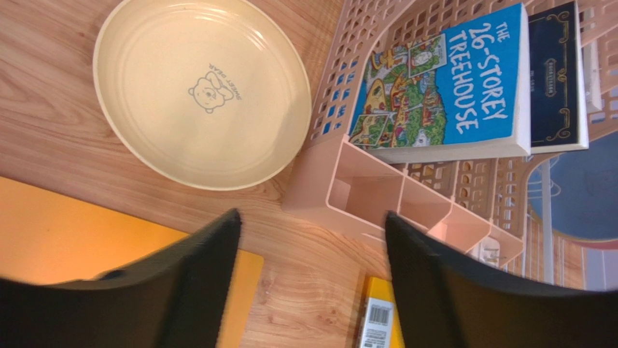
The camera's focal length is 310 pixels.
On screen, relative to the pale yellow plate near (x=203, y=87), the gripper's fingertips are lower.
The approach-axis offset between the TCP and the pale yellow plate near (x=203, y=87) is 0.185 meters.
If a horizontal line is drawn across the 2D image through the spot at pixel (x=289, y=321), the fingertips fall above it.
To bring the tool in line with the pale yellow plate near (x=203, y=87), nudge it left.
